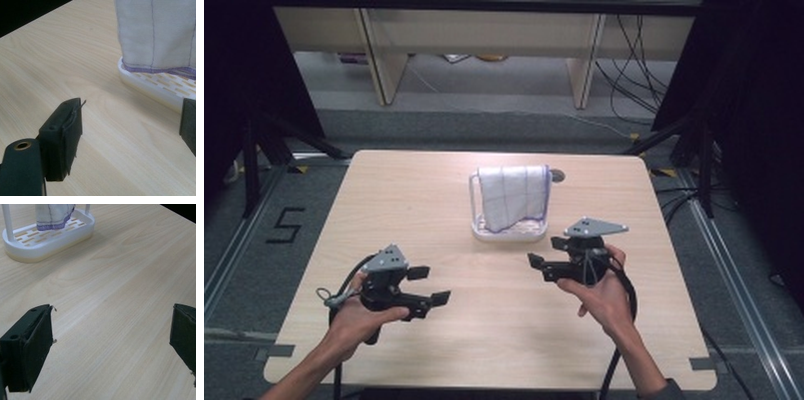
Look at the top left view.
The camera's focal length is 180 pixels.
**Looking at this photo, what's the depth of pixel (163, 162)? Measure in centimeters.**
20.2 cm

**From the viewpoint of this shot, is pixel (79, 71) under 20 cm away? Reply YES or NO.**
NO

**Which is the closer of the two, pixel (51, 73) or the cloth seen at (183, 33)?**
the cloth seen at (183, 33)

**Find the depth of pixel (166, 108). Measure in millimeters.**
247 mm

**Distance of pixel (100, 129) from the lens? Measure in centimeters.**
25.0 cm

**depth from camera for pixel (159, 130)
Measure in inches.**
9.0 in

